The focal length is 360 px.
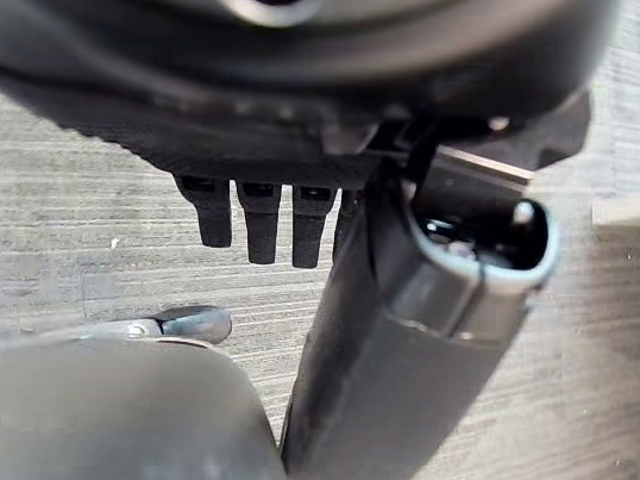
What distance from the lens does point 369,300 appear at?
0.060 m

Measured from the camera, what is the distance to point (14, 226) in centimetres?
53.6

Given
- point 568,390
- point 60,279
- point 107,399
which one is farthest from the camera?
point 568,390

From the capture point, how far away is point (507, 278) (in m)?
0.058

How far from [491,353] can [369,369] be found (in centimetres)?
2.4

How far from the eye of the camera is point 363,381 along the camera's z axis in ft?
0.246

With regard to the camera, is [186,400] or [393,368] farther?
[186,400]

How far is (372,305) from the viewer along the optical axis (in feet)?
0.195

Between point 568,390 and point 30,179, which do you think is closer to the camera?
point 30,179

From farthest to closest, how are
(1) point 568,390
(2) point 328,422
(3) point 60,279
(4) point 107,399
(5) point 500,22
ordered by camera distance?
(1) point 568,390 > (3) point 60,279 > (4) point 107,399 > (2) point 328,422 > (5) point 500,22

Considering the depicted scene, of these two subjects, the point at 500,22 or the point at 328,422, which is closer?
the point at 500,22

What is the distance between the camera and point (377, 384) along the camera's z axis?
0.243 ft

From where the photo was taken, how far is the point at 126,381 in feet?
0.513

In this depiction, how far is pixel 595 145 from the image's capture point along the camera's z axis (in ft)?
2.815

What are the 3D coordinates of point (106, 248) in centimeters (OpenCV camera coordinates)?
(-33.3, 1.4, 56.3)

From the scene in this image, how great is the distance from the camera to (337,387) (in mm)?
80

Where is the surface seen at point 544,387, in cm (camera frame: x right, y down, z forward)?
(47.2, 31.2, 73.9)

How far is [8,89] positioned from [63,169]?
614mm

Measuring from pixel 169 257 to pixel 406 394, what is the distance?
0.574 meters

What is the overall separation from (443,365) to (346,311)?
21 mm

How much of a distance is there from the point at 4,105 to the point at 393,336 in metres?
0.731

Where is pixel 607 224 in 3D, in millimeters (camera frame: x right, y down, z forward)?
(660, -34, 837)

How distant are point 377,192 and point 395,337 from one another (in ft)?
0.084
